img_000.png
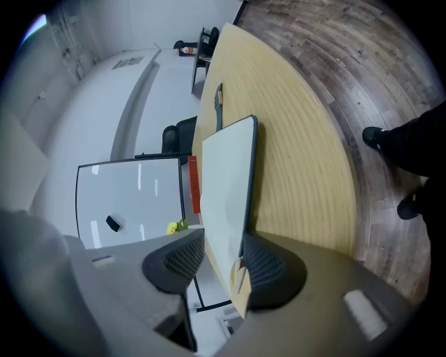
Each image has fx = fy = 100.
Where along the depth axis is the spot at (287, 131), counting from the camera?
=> 6.1 centimeters.
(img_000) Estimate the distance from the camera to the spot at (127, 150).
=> 85.7 centimeters.
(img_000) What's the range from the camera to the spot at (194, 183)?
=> 45.1 centimeters.
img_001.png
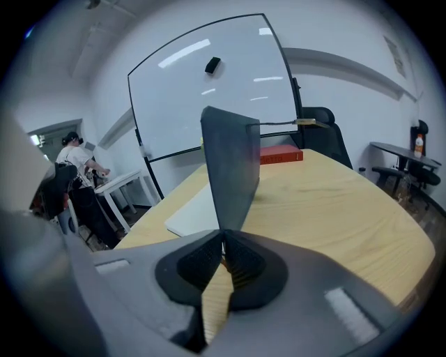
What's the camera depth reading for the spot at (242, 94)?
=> 50.9 centimeters.
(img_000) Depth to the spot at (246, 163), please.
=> 10.9 centimeters.
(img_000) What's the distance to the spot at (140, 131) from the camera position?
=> 93.5 centimeters.
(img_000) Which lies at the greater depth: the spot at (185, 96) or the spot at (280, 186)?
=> The spot at (185, 96).
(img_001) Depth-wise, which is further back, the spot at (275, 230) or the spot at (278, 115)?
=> The spot at (278, 115).
